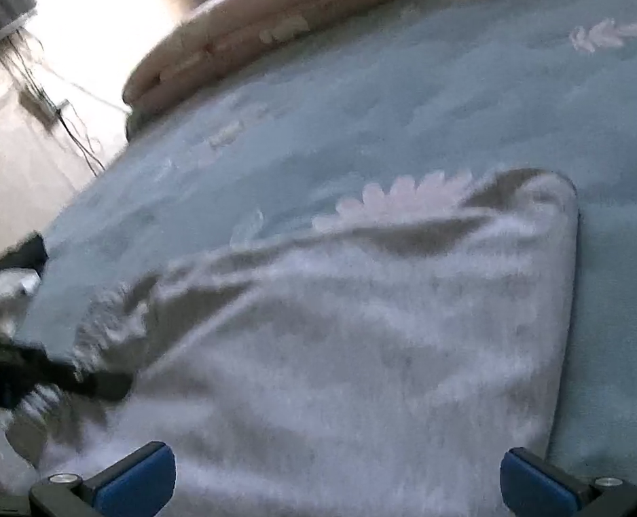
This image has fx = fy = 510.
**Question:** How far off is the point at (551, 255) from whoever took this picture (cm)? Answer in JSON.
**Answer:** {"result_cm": 20.5}

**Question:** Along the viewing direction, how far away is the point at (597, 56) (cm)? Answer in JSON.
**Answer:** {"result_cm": 31.8}

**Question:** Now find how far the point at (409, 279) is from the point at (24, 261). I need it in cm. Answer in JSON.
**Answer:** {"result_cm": 84.1}

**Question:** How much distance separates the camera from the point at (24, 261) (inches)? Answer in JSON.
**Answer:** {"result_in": 32.9}

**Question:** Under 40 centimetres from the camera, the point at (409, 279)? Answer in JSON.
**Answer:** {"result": true}

